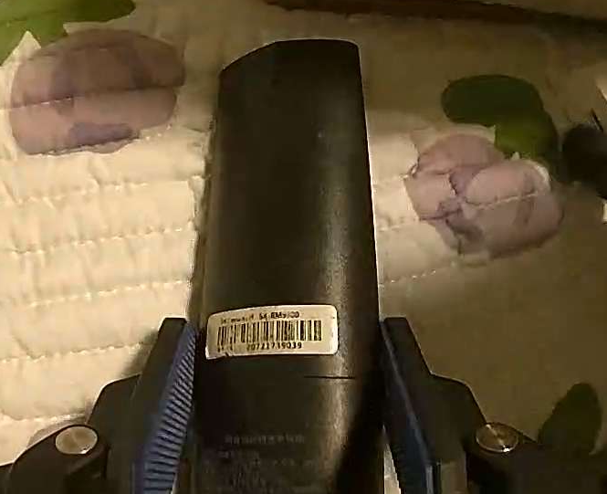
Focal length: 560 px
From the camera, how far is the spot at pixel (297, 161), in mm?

122 mm

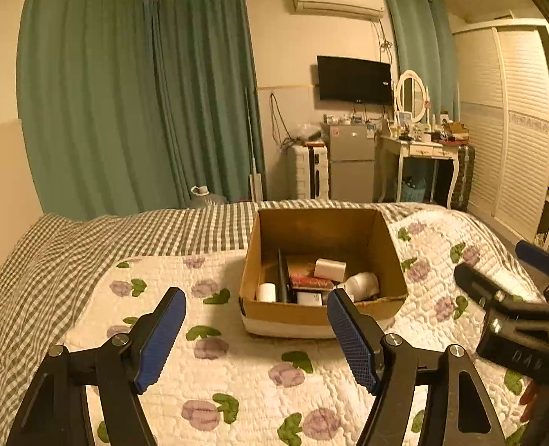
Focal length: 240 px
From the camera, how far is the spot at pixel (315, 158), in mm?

1811 mm

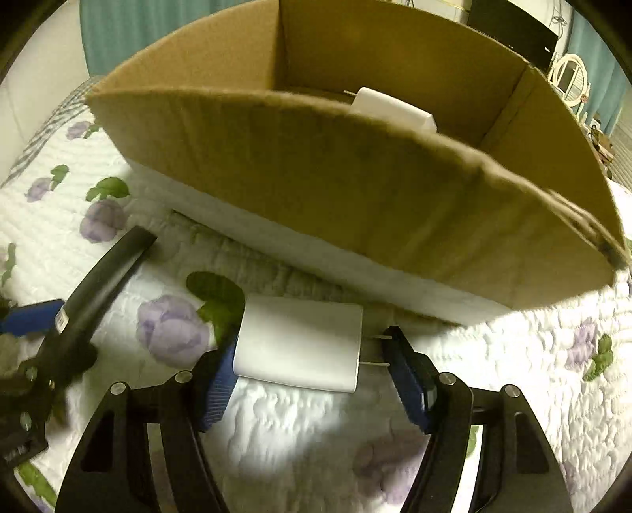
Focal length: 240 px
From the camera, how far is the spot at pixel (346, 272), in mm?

93 mm

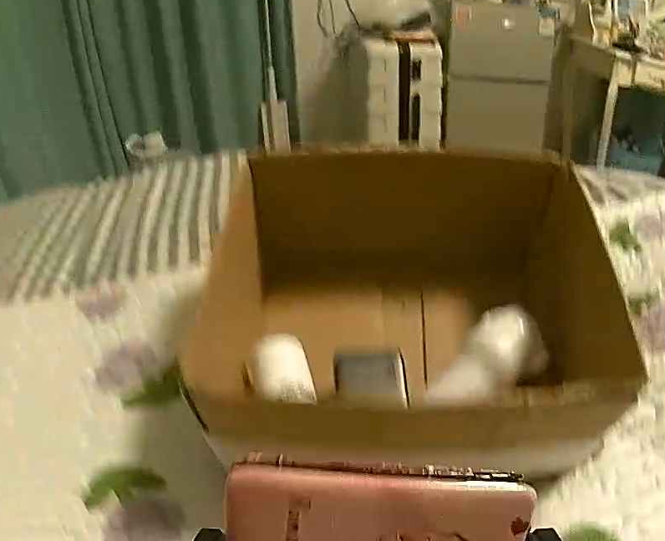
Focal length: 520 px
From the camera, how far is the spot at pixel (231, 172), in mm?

535 mm

